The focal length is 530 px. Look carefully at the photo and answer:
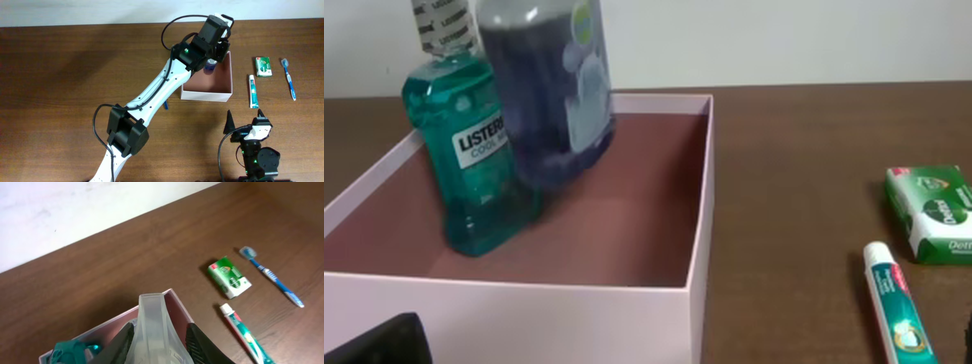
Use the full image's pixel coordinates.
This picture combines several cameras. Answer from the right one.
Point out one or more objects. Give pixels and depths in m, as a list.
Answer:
- green soap packet (947, 215): 0.343 m
- toothpaste tube (904, 337): 0.278 m
- green Listerine bottle (467, 157): 0.343 m

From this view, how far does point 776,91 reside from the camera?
601 millimetres

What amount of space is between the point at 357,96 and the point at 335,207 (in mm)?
438

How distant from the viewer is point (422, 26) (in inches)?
12.52

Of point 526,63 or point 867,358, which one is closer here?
point 526,63

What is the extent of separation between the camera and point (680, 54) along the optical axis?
1.985 feet

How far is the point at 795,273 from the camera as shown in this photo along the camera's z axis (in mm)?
350

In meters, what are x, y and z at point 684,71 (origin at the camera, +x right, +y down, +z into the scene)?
(0.043, -0.130, 0.617)

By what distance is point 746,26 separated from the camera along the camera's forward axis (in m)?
0.581

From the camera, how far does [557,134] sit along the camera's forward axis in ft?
0.911

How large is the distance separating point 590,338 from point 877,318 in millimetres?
167

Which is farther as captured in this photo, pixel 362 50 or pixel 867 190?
pixel 362 50

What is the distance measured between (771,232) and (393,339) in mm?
326

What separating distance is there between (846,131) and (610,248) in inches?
10.63

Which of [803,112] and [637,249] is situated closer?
[637,249]

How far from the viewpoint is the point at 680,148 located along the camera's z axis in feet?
1.293

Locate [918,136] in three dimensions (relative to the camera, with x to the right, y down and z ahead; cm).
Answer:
(26.1, -4.3, 49.2)

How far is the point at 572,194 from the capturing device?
44.0 cm
